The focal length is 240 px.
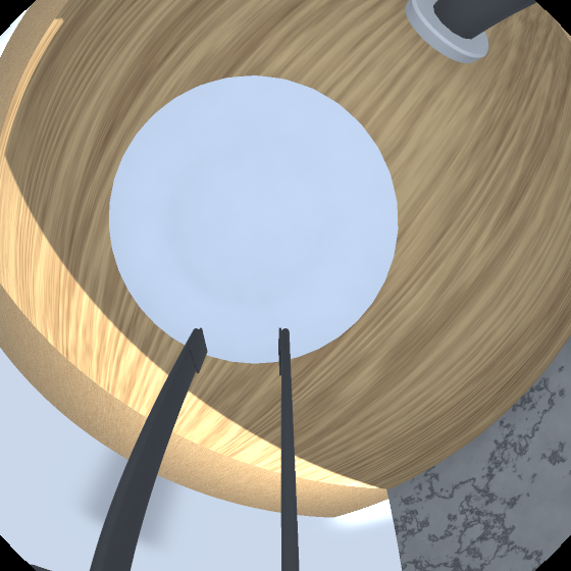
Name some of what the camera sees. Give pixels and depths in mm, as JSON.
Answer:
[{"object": "plate", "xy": [253, 217], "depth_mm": 175}]

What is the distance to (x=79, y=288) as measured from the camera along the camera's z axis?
0.689ft

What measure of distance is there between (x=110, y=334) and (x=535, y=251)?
21.51 inches

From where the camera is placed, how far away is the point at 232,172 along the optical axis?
16.1 cm

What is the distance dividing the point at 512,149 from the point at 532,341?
0.306 m

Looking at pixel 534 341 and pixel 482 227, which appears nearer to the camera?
pixel 482 227

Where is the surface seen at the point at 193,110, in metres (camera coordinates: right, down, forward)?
(-0.067, -0.128, 0.130)

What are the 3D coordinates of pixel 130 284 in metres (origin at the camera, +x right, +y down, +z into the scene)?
(-0.140, 0.000, 0.181)

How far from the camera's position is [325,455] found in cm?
32.0

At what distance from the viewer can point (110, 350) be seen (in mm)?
245

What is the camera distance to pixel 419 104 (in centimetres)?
13.3

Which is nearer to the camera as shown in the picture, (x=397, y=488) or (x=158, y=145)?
(x=158, y=145)

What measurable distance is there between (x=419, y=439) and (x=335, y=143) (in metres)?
0.462

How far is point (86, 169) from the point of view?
15.7 centimetres

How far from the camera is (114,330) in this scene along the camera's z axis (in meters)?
0.231

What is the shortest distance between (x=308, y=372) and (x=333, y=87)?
0.881 feet

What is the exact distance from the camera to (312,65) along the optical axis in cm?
12.7

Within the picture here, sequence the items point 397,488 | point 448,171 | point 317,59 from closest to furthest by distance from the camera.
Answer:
1. point 317,59
2. point 448,171
3. point 397,488
